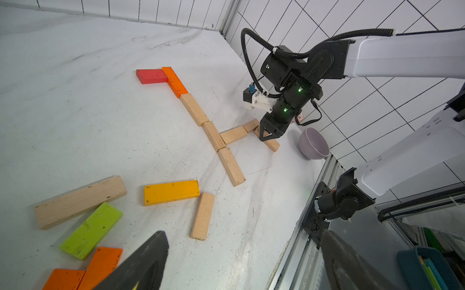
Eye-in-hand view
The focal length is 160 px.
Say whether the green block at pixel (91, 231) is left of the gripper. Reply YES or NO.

YES

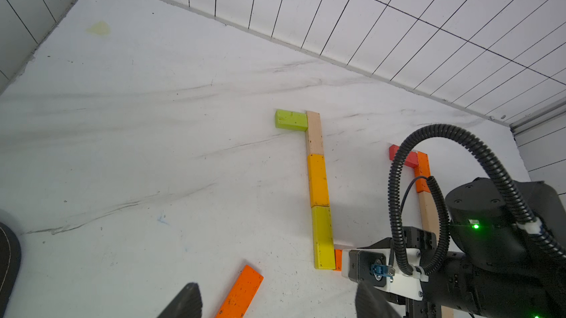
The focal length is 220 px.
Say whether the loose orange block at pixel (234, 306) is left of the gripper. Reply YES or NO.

YES

